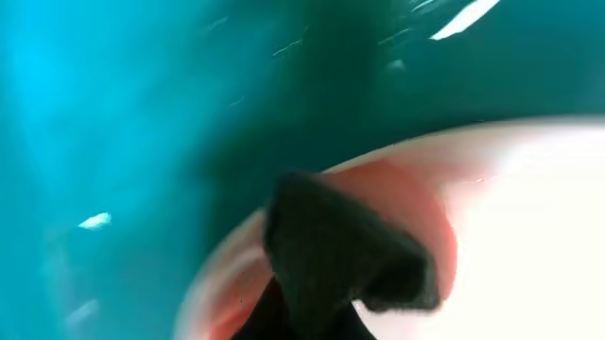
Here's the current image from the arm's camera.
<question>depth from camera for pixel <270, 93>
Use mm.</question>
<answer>Its depth is about 83 millimeters.</answer>
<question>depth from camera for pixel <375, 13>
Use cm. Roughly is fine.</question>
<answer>It's about 7 centimeters away.</answer>
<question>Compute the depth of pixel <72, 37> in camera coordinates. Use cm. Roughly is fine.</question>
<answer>Estimated at 9 centimeters.</answer>
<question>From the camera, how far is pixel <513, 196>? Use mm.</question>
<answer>Somewhere near 78 millimeters.</answer>
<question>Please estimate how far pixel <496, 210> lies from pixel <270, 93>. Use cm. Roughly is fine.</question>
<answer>About 7 centimeters.</answer>
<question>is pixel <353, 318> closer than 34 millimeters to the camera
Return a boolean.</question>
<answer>False</answer>
